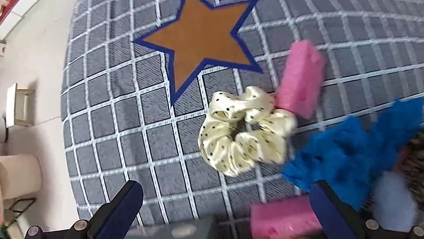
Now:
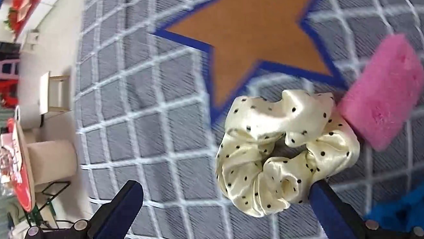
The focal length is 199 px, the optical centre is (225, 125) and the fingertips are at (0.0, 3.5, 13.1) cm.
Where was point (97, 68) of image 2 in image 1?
[86, 66]
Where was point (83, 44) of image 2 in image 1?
[73, 48]
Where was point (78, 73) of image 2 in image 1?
[68, 71]
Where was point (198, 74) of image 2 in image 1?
[164, 68]
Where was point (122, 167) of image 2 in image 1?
[104, 142]
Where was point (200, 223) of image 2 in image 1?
[165, 180]
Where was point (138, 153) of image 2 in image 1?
[117, 128]
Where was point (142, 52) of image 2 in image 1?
[124, 55]
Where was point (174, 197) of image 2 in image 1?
[145, 160]
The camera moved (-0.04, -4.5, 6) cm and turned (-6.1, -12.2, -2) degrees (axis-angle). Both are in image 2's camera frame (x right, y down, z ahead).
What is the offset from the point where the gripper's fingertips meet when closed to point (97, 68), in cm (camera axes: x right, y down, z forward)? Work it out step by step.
Match in image 1: (86, 66)
Lens distortion: too large to triangulate
Depth by eye ≈ 16.3 cm
Right of the camera ≈ -12.9 cm
Down from the camera ≈ -5.7 cm
From the fingertips = (right, down, depth) - fingertips = (-12.9, -5.7, 16.3) - (0.0, 3.5, 13.1) = (-12.9, -9.2, 3.2) cm
Between the fingers? no
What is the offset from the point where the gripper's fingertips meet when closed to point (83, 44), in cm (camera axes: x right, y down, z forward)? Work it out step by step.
Match in image 1: (73, 48)
Lens distortion: too large to triangulate
Depth by eye ≈ 17.1 cm
Right of the camera ≈ -16.4 cm
Down from the camera ≈ -9.3 cm
From the fingertips = (right, down, depth) - fingertips = (-16.4, -9.3, 17.1) - (0.0, 3.5, 13.1) = (-16.4, -12.8, 4.0) cm
Between the fingers? no
